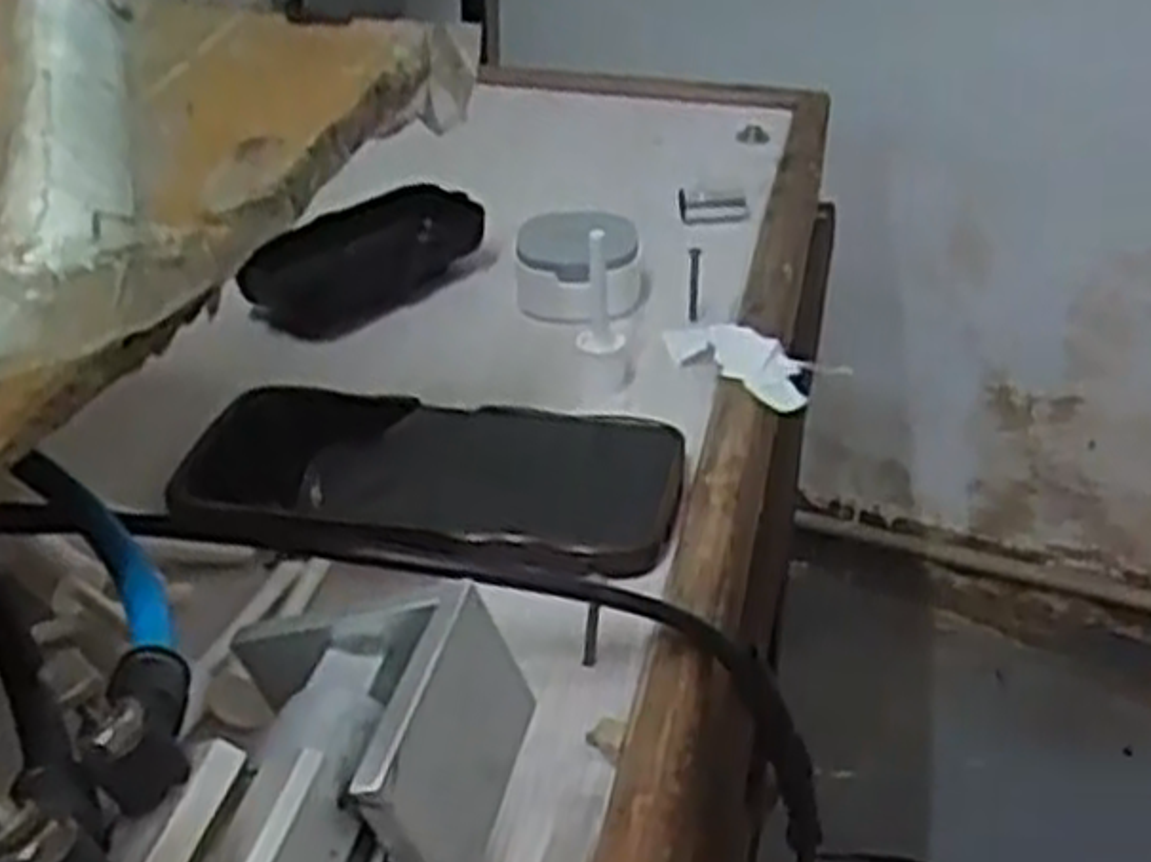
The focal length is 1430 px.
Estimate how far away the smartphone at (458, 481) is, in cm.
49.8
